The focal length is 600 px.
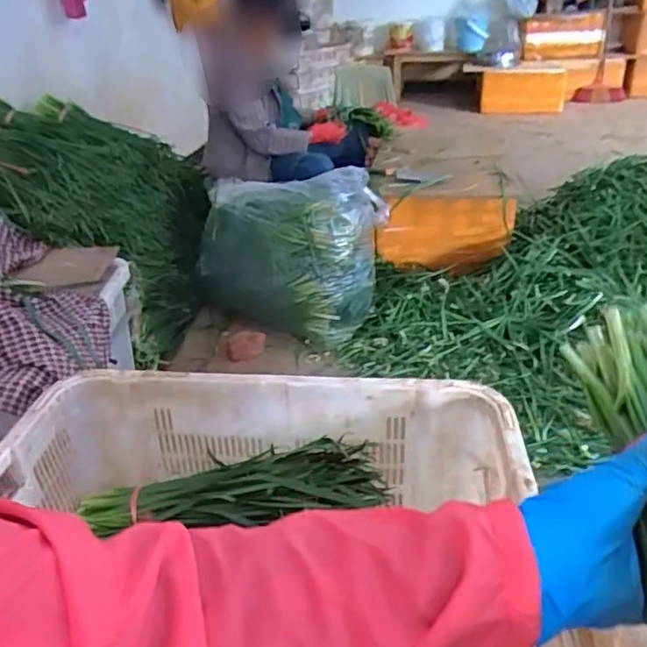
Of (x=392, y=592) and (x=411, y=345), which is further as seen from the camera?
(x=411, y=345)

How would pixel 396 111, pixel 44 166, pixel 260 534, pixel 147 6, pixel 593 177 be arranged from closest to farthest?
pixel 260 534
pixel 44 166
pixel 593 177
pixel 147 6
pixel 396 111

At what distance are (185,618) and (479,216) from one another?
68.41 inches

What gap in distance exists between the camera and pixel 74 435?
36.18 inches

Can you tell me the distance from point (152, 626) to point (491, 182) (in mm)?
1736

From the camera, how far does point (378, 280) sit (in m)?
1.848

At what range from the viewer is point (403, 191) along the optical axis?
1781 millimetres

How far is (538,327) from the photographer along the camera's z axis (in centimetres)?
152.4

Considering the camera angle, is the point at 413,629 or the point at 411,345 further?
the point at 411,345

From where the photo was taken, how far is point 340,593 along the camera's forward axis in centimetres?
31.4

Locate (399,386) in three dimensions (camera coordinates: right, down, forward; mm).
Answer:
(111, 92, 875)

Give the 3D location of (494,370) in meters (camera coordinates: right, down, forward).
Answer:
(0.420, 0.115, 1.463)

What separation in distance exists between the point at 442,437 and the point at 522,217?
1275 millimetres

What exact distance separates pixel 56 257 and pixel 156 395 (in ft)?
1.961

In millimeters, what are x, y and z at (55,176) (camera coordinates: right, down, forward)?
(-659, -361, 1466)

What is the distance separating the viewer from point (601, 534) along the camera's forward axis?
303mm

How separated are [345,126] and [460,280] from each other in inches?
31.04

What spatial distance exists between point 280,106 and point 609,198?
3.802 feet

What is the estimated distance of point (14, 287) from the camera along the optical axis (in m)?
1.114

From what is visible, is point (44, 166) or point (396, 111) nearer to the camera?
point (44, 166)

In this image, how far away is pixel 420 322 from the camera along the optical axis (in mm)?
1641

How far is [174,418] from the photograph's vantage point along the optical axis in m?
0.935

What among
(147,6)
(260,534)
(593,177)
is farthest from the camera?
(147,6)
